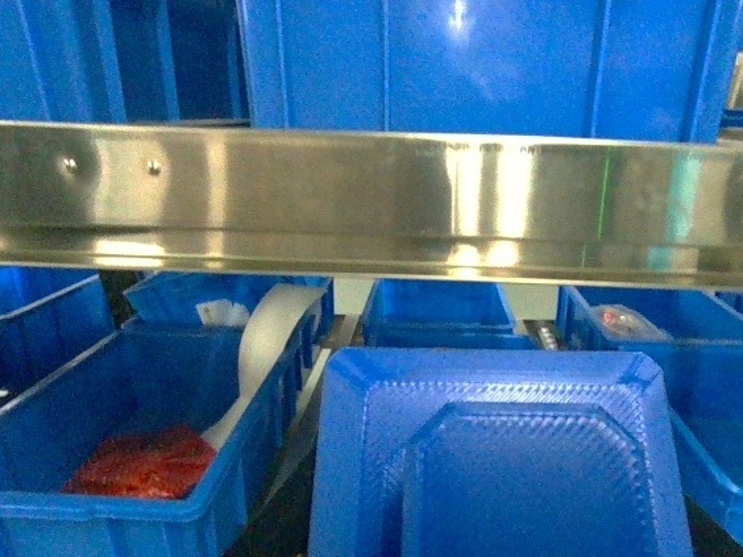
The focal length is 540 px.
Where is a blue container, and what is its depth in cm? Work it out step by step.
Pixel: (493, 487)
Endpoints: (315, 487), (679, 487)
Apparent size = 679 − 315 = 364 px
True size ≈ 4.4 cm
Distance from the camera = focal length × true size ÷ apparent size = 540 × 4.4 ÷ 364 = 6.5 cm
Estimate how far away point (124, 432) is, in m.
0.97
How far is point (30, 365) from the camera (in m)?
1.00
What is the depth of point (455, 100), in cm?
35.1
